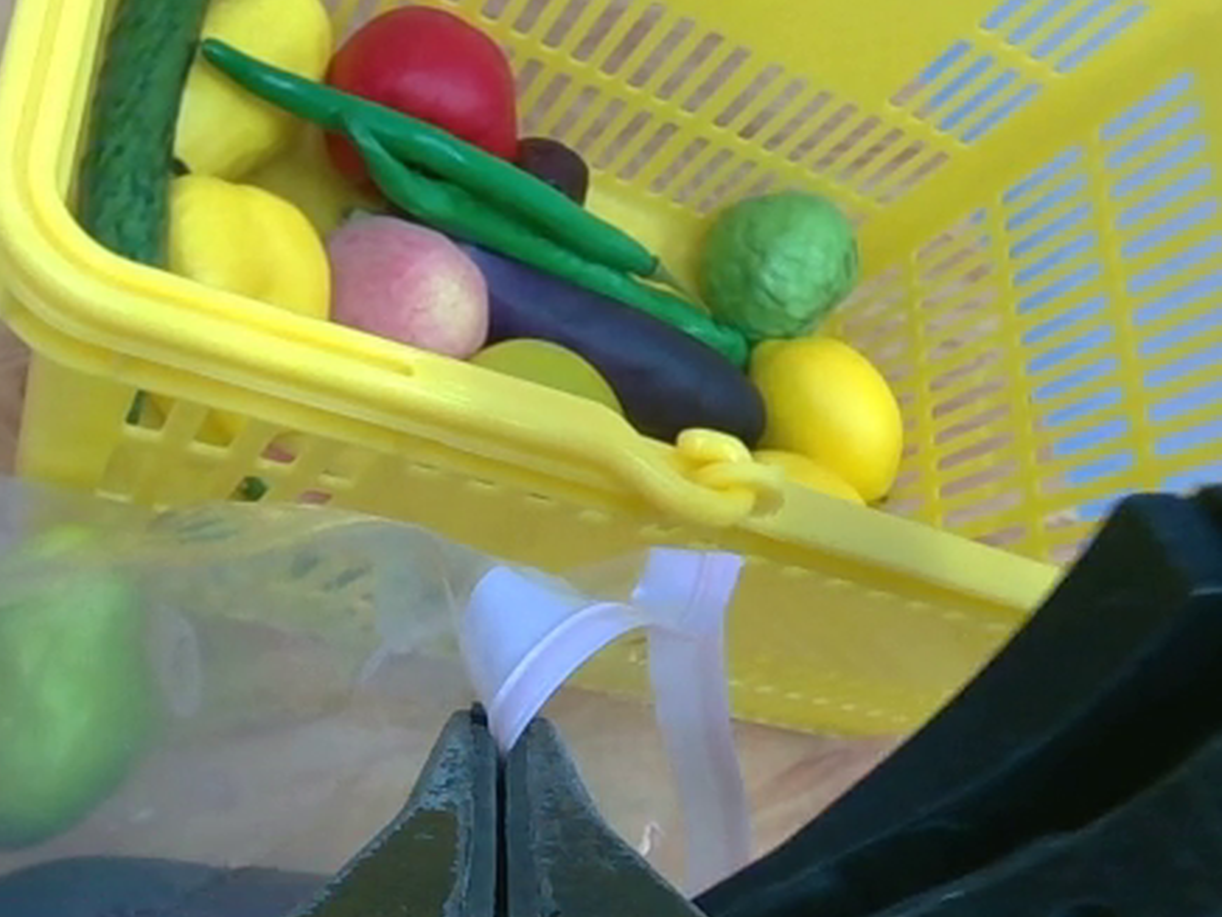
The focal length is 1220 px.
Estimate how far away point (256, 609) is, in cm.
30.5
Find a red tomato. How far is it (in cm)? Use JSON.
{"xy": [416, 57], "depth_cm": 46.3}
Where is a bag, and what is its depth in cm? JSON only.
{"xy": [77, 730], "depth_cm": 28.9}
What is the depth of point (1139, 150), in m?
0.509
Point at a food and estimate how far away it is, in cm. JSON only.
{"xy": [777, 253], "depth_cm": 55.9}
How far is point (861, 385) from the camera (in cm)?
55.5
